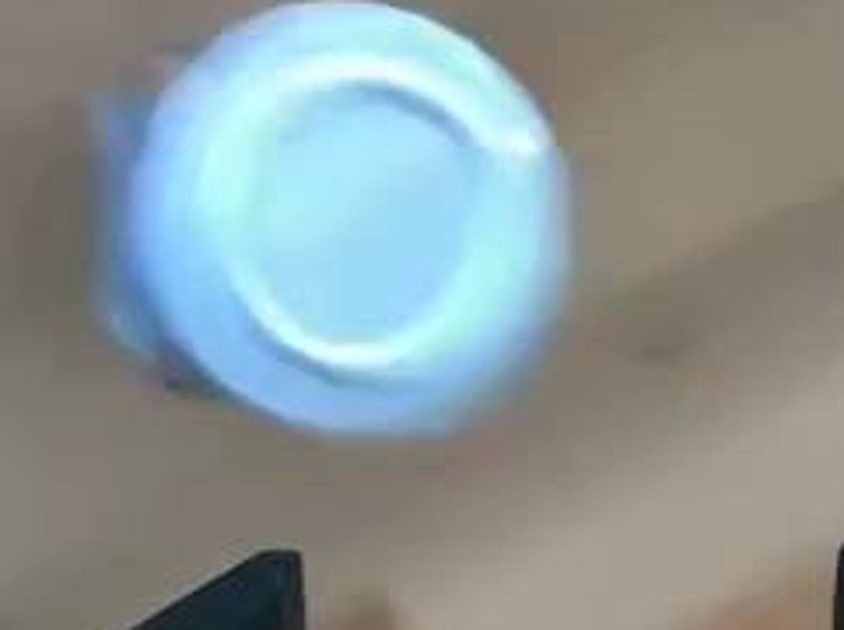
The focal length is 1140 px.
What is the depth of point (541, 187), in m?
0.123
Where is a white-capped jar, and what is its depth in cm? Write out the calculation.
Position in the image: (341, 211)
Edges: (337, 1), (337, 435)
Apparent span = 435 − 1 = 434 px
True span ≈ 4.4 cm
Depth = focal length × true span ÷ apparent span = 1140 × 4.4 ÷ 434 = 11.6 cm
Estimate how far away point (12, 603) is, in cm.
25.6
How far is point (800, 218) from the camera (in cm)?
31.3
